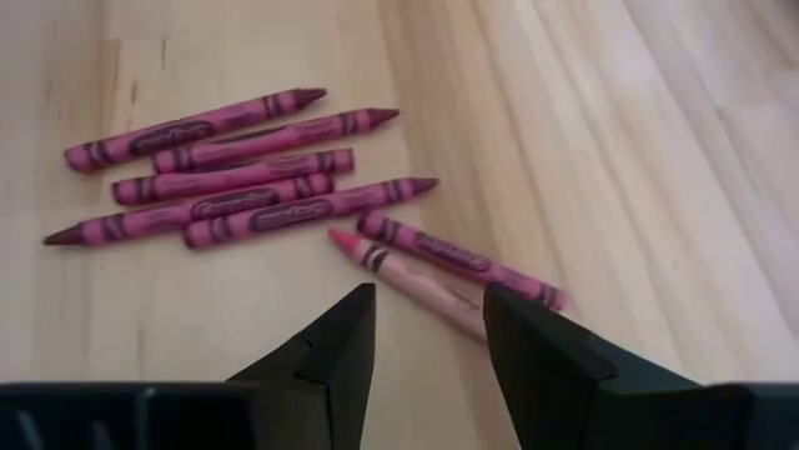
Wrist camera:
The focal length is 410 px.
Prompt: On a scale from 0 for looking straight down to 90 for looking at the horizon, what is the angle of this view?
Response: 24 degrees

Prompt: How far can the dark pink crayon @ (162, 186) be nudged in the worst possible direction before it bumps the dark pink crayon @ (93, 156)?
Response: 0.9 cm

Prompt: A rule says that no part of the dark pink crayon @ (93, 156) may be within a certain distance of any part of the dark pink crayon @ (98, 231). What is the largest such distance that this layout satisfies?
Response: 1.9 cm

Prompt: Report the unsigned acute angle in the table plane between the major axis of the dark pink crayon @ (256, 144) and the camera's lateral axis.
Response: 21 degrees

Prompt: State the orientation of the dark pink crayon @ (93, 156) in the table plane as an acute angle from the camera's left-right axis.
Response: 27 degrees

